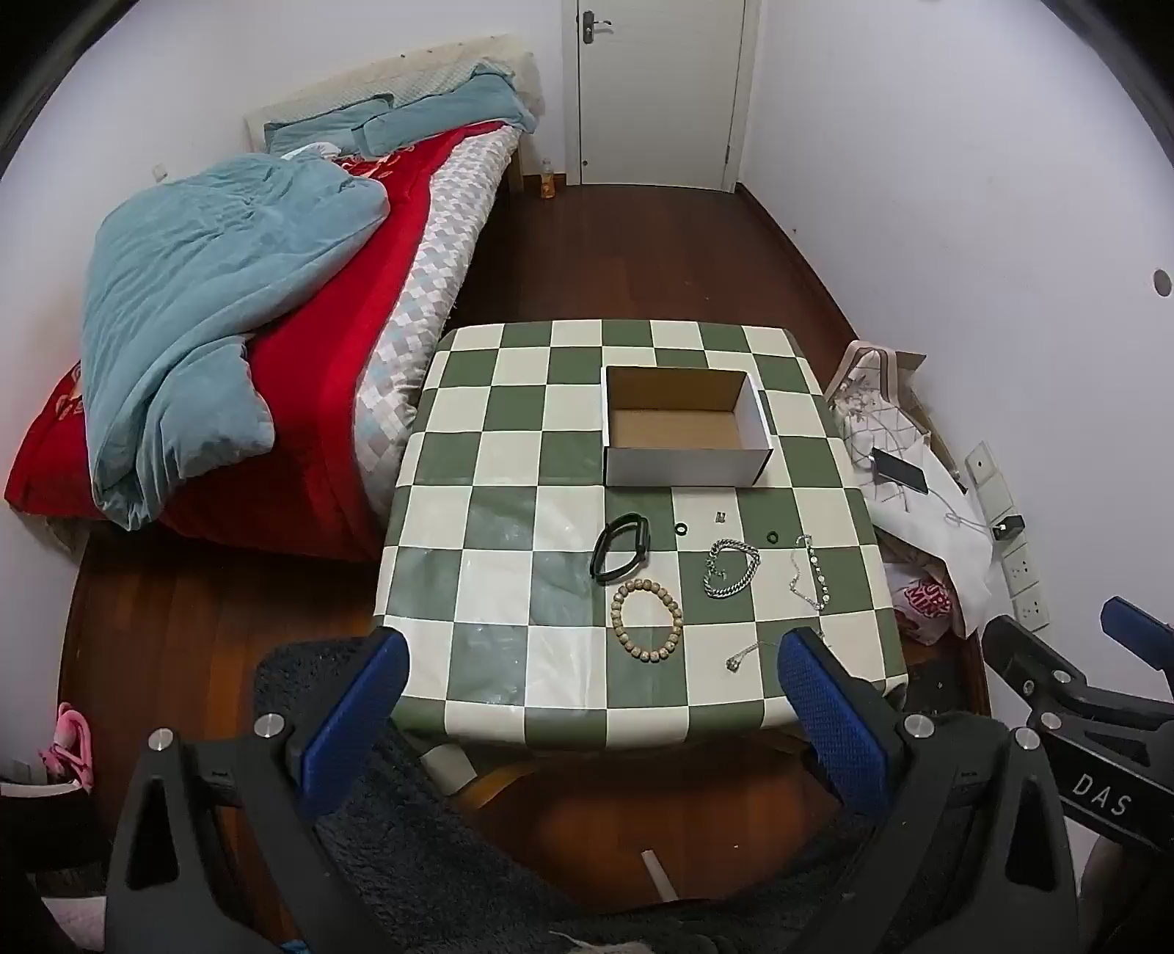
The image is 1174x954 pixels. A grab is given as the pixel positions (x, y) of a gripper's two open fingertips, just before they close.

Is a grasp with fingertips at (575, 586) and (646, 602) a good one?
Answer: No

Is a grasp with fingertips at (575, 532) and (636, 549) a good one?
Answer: No

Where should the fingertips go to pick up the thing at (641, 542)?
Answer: [[586, 543], [655, 556]]

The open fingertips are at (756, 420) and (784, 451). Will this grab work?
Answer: No

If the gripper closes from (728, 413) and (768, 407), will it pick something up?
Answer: Yes

